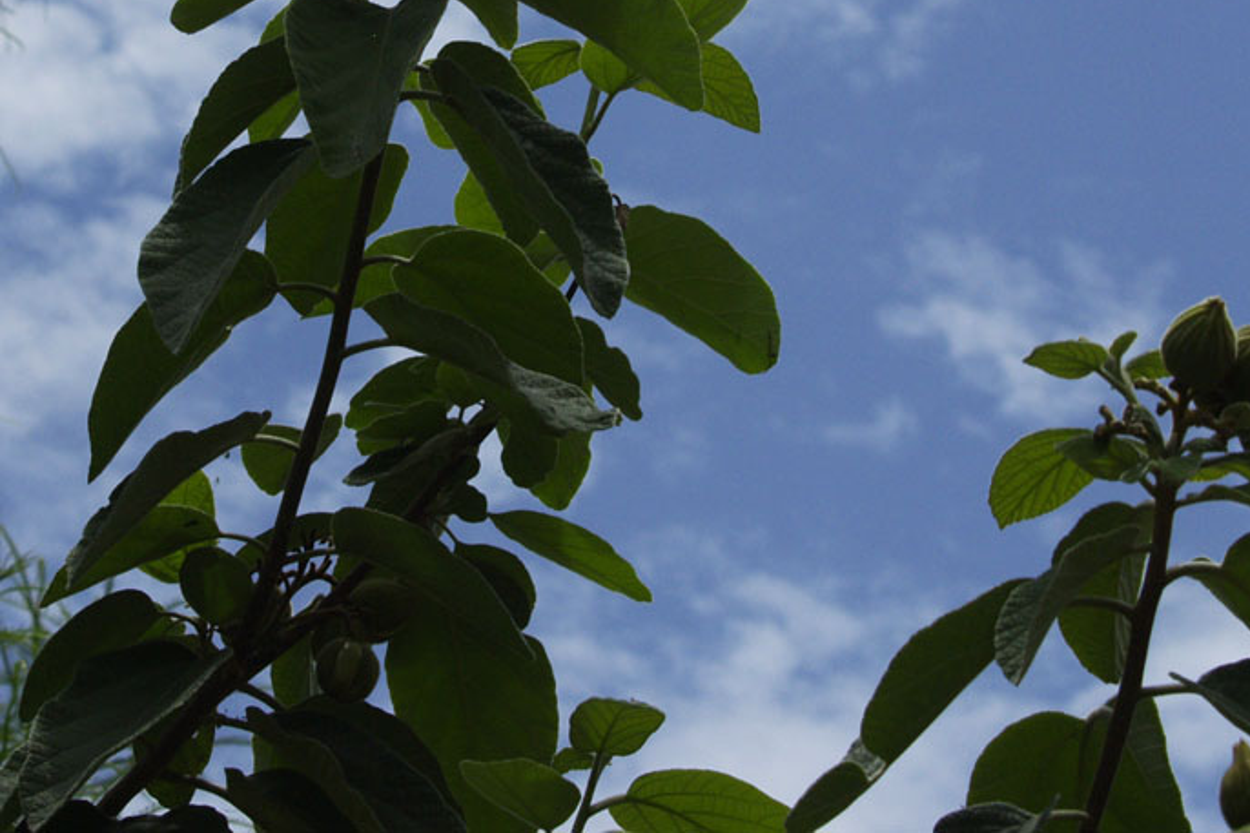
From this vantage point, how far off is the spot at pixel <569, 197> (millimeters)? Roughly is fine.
726 millimetres
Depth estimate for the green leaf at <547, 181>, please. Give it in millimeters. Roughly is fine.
731 millimetres
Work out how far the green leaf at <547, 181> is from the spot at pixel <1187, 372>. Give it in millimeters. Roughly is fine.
179 millimetres
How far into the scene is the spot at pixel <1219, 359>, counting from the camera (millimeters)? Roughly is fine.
696 millimetres
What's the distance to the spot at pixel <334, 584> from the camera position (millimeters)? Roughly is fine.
781 millimetres
